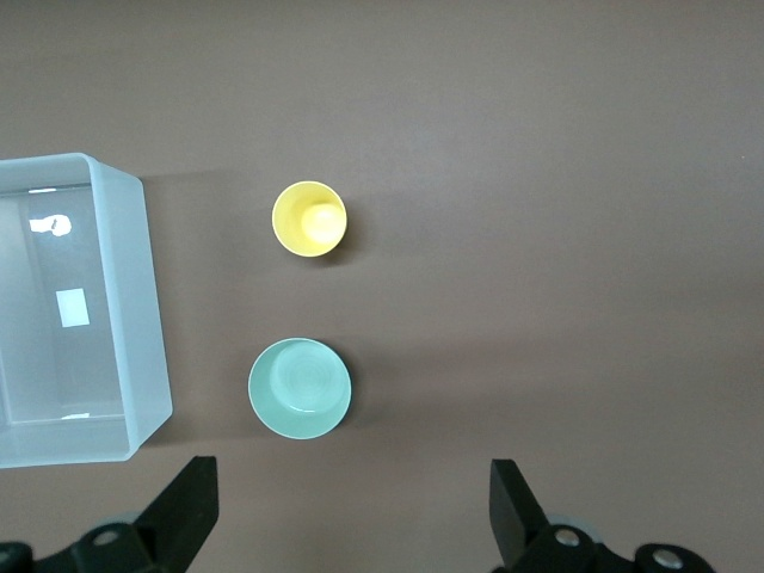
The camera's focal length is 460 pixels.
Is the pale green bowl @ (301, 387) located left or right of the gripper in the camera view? left
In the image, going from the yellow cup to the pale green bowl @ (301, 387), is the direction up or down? down
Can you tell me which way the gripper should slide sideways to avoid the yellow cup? right
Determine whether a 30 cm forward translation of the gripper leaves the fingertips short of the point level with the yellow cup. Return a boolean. true
